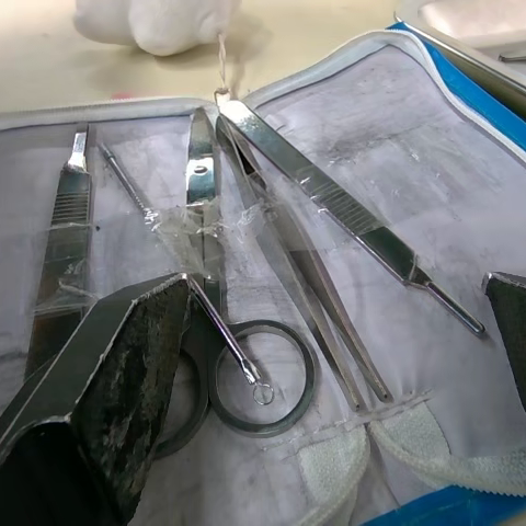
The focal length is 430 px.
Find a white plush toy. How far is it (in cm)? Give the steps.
Position in the image: (166, 27)
Edge pixels: (76, 27), (227, 27)
Apparent size = 227 - 76 = 151 px
Physical size ≈ 7.5 cm
Depth = focal length × physical size / apparent size = 430 × 7.5 / 151 = 21.4 cm
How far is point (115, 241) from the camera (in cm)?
12.4
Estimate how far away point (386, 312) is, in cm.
10.8
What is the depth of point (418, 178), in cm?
13.3
